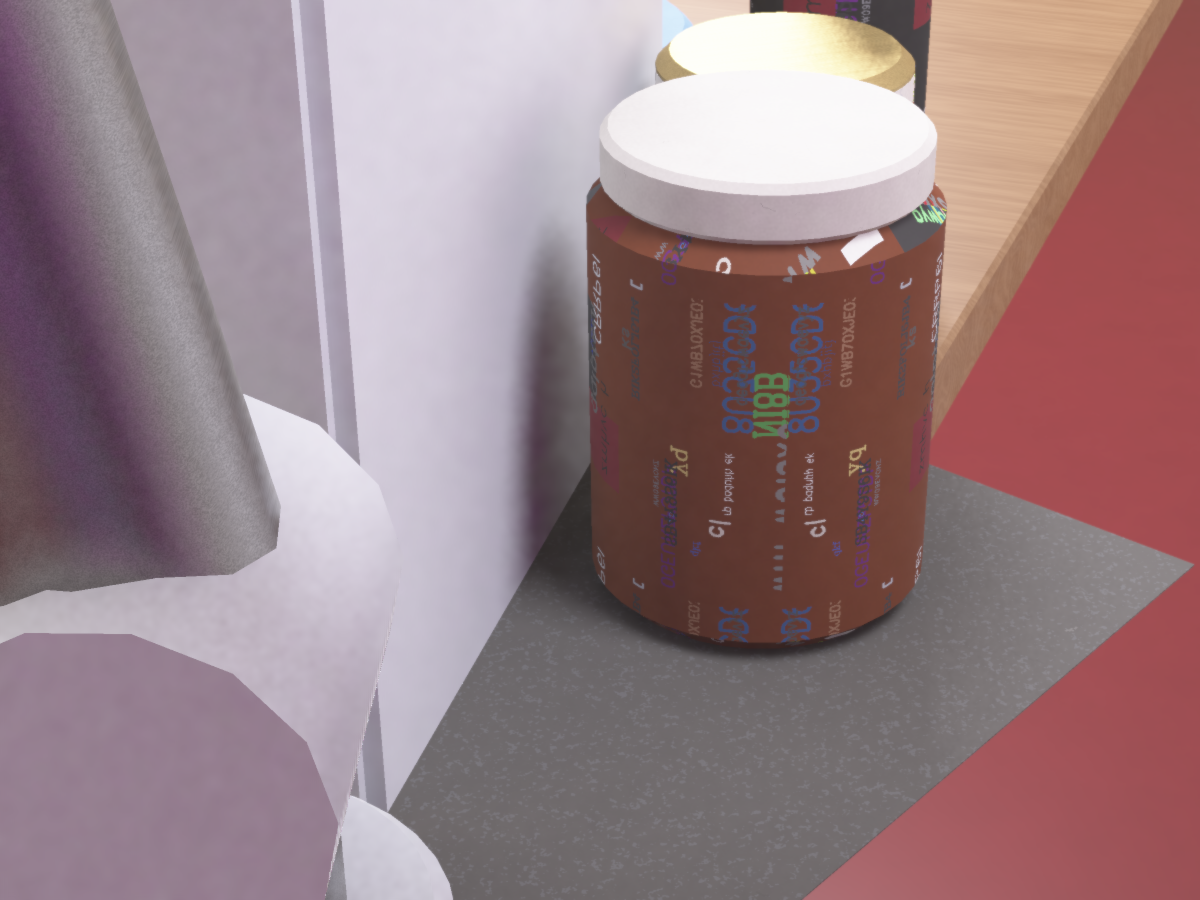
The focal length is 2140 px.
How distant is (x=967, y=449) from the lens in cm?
231.1

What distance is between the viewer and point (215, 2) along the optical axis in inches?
15.61

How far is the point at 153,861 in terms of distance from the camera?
0.35 meters

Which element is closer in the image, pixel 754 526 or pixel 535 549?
pixel 754 526

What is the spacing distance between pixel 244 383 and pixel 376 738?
9.1cm

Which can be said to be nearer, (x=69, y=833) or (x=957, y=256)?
(x=69, y=833)

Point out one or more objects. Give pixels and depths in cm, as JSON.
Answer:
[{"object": "jar", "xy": [762, 353], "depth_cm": 49.4}]

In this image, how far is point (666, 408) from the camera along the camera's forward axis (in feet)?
1.67

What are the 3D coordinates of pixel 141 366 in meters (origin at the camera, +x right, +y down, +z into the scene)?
(-0.070, -0.013, 0.328)

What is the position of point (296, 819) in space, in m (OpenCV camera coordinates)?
(-0.048, 0.059, 0.340)

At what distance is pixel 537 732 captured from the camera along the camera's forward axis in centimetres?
51.2

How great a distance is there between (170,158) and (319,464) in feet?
0.24

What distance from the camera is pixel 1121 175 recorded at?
2984 mm

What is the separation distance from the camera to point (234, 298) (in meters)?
0.43

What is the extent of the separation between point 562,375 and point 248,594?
248 mm

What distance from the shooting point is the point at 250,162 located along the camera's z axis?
16.17 inches

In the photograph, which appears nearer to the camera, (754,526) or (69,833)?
(69,833)

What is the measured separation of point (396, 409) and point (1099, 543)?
0.22m
